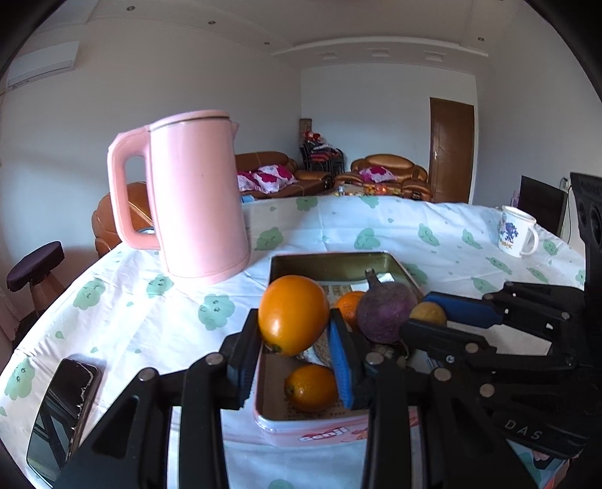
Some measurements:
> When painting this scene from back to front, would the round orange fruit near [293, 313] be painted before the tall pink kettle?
no
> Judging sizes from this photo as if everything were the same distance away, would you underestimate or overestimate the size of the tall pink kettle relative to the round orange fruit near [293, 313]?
underestimate
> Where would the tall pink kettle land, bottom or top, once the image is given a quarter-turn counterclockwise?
bottom
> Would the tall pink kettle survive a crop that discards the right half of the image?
yes
